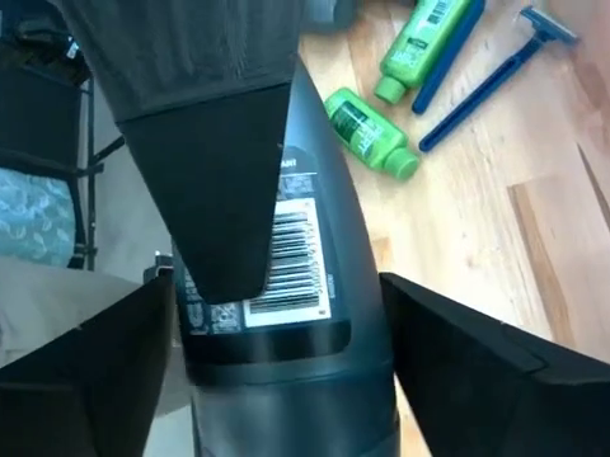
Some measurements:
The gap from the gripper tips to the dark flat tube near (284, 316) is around 2.6 cm.
